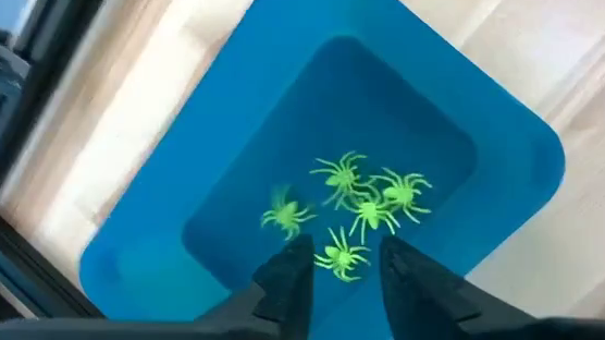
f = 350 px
The forward distance from the fingertips along the gripper's pointing direction to the green spider near [400, 192] is 8.6 centimetres.
For alignment with the green spider near [400, 192], the direction of travel is right.
The vertical component of the yellow-green plastic spider near [341, 260]'s offset from the gripper axis, in the wrist image, is 5.3 centimetres down.
To be level with the yellow-green plastic spider near [341, 260], the gripper must still advance 8.4 centimetres.
